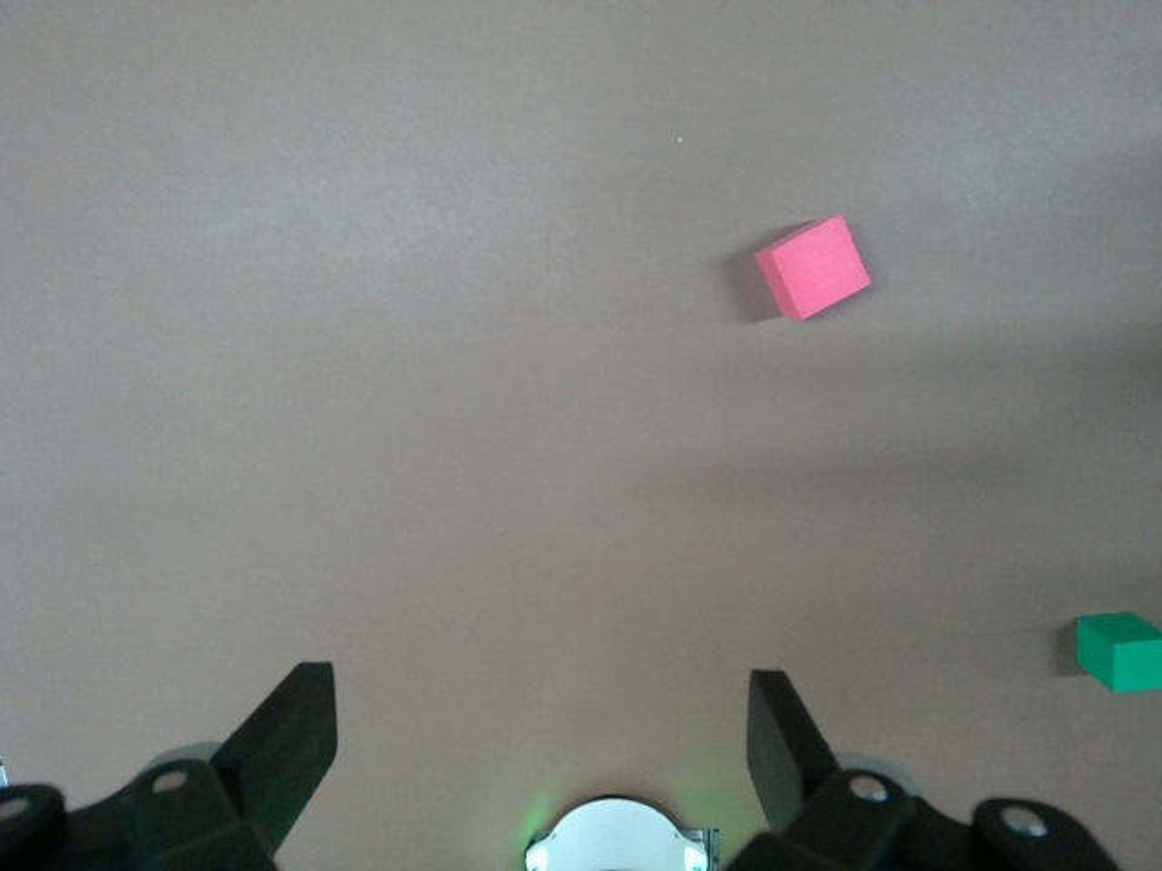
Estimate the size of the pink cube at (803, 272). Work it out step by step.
True span: about 6.9 cm
Opposite edges: (770, 289), (855, 247)
Apparent span = sqrt((855 - 770)^2 + (289 - 247)^2) = 95 px
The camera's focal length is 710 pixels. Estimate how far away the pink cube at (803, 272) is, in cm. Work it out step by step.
Depth = focal length * true span / apparent span = 710 * 6.9 / 95 = 51.6 cm
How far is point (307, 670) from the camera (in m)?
0.15
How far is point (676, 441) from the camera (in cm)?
63.1
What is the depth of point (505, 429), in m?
0.63
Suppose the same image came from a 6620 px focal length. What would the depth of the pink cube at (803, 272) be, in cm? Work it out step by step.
Depth = focal length * true span / apparent span = 6620 * 6.9 / 95 = 480.8 cm
